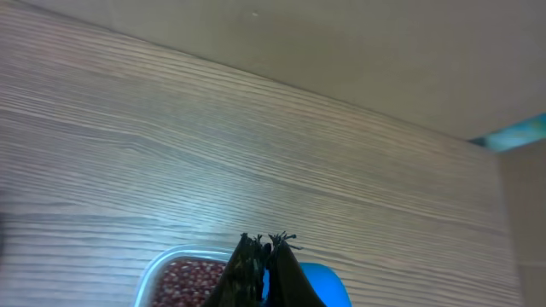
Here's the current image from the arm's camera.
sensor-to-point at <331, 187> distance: 427 mm
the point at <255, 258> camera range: 75 mm
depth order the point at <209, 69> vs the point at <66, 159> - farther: the point at <209, 69>
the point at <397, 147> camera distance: 491 mm
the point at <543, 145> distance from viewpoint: 489 mm
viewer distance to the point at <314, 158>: 436 mm
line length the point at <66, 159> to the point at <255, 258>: 361 mm
